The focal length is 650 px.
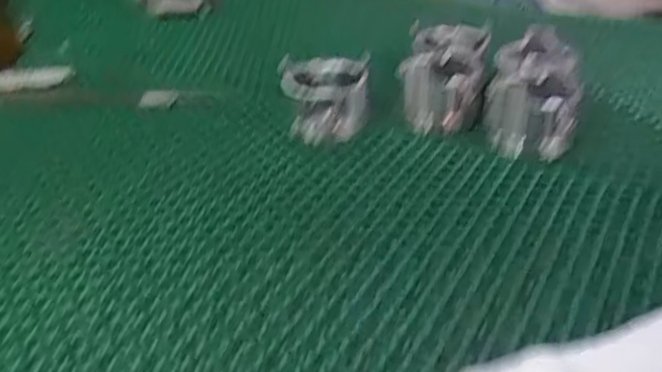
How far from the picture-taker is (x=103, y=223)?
1.347ft

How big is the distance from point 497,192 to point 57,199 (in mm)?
290

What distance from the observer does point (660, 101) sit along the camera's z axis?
0.540 metres

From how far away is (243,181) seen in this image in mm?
446

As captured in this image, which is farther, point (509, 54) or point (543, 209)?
point (509, 54)

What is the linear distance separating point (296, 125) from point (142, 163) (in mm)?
115

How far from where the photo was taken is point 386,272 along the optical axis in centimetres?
36.4

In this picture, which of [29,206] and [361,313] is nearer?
[361,313]

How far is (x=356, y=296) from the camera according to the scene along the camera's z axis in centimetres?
34.9

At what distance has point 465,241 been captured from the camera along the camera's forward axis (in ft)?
1.276

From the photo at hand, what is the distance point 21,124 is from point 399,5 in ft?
1.415

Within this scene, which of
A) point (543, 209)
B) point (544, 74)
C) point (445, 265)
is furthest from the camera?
point (544, 74)

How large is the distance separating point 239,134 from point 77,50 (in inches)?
9.76

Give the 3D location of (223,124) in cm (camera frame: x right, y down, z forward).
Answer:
(-8.6, -4.9, 52.1)

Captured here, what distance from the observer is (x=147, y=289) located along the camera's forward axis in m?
0.359

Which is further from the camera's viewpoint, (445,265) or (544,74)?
(544,74)

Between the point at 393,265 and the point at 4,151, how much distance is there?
315 mm

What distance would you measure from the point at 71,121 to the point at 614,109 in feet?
1.448

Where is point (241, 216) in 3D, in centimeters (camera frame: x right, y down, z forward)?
(-5.7, 1.9, 41.2)

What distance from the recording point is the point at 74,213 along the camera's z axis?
0.419 metres

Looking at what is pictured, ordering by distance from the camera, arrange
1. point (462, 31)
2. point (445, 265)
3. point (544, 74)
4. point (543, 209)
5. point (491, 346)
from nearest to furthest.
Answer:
point (491, 346) → point (445, 265) → point (543, 209) → point (544, 74) → point (462, 31)

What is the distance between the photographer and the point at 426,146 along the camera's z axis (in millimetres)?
483

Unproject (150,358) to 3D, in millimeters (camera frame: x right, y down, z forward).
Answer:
(-88, 85, 319)
